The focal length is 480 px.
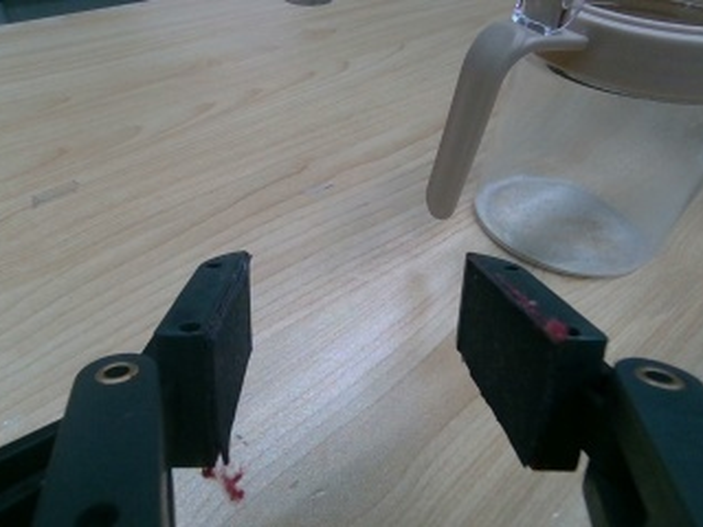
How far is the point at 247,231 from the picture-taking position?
0.677 ft

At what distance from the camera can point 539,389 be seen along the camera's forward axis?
2.99 inches

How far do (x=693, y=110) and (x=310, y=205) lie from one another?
14.4 centimetres

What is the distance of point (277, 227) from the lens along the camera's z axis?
0.21m

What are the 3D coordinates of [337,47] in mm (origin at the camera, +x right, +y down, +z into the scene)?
(-12, -174, 383)

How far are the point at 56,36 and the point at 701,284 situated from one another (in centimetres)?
45.5

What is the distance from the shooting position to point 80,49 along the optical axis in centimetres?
34.7

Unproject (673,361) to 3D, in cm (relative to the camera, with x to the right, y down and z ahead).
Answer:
(11.1, 3.4, 17.5)

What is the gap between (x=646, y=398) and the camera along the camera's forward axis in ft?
0.21

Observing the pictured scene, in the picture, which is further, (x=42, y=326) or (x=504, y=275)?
(x=42, y=326)

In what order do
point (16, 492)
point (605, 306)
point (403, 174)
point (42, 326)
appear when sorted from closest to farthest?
point (16, 492) → point (42, 326) → point (605, 306) → point (403, 174)

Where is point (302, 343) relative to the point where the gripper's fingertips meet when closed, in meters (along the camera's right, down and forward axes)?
(-0.017, 0.020, 0.051)

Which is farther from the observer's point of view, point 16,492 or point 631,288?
point 631,288

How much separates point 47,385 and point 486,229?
0.18m

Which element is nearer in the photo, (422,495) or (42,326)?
(422,495)

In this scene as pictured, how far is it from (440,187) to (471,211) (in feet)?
0.17

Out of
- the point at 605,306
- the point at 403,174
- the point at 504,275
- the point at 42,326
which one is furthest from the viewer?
the point at 403,174

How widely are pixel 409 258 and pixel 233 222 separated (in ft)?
0.26

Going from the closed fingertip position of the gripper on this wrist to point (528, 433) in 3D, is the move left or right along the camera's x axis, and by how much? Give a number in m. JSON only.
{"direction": "right", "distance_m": 0.028}

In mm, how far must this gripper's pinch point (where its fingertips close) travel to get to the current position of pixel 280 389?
54

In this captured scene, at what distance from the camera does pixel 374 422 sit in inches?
5.75

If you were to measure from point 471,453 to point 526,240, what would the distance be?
0.310 ft

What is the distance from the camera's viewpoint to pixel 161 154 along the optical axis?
24.7cm

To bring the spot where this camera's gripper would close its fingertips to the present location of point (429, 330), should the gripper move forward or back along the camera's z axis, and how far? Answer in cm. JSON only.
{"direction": "forward", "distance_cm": 6.1}

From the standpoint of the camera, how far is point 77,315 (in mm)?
164

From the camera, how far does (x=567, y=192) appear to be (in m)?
0.18

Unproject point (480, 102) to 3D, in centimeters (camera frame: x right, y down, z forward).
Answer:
(4.1, -5.2, 15.8)
